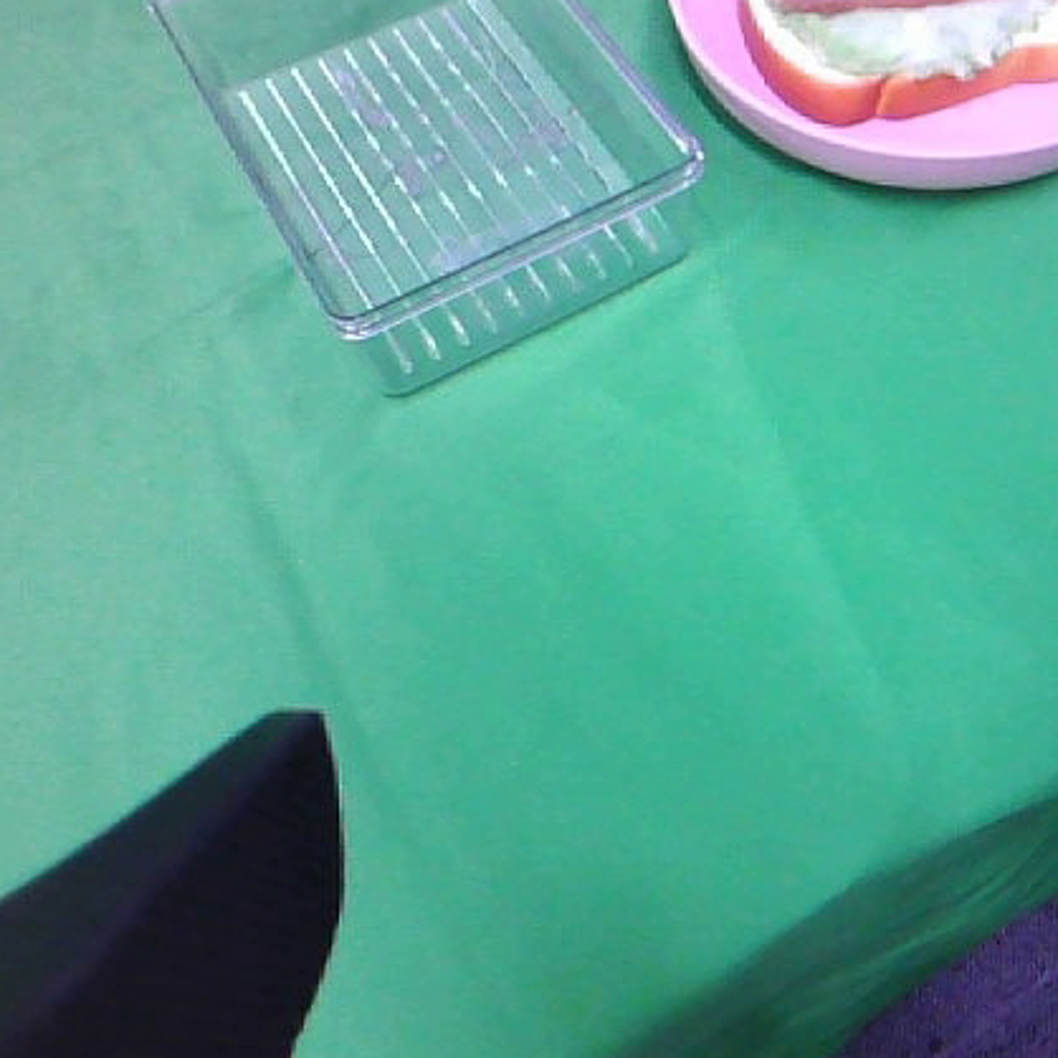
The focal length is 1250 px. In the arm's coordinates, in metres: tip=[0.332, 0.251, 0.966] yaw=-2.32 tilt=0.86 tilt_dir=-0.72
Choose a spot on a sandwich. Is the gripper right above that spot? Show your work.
Sandwich: at (879, 13)
Spot straight below the gripper: (722, 1023)
Gap right in the picture ≈ 0.059 m
Gap up in the picture ≈ 0.350 m
Picture right, in the arm's axes = (cos(yaw), sin(yaw)) = (cos(-2.32), sin(-2.32)) = (-0.681, -0.732)
Picture up, in the arm's axes = (-sin(yaw), cos(yaw)) = (0.732, -0.681)
Move = gap right · picture right + gap up · picture up = 0.059 · (-0.681, -0.732) + 0.350 · (0.732, -0.681) = (0.216, -0.282) m
Goal = tip + move = (0.332, 0.251) + (0.216, -0.282) = (0.548, -0.031) m
Length of the move = √(0.216² + (-0.282)²) = 0.355 m
Lined up (within 0.02 m)? 0.355 ≥ 0.02, so no
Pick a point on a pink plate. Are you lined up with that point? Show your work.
Pink plate: at (1018, 132)
Spot straight below the gripper: (722, 1023)
Gap right in the picture ≈ 0.111 m
Gap up in the picture ≈ 0.309 m
Picture right, in the arm's axes = (cos(yaw), sin(yaw)) = (cos(-2.32), sin(-2.32)) = (-0.681, -0.732)
Picture up, in the arm's axes = (-sin(yaw), cos(yaw)) = (0.732, -0.681)
Move = gap right · picture right + gap up · picture up = 0.111 · (-0.681, -0.732) + 0.309 · (0.732, -0.681) = (0.151, -0.292) m
Goal = tip + move = (0.332, 0.251) + (0.151, -0.292) = (0.483, -0.041) m
Length of the move = √(0.151² + (-0.292)²) = 0.329 m
Lined up (within 0.02 m)? 0.329 ≥ 0.02, so no
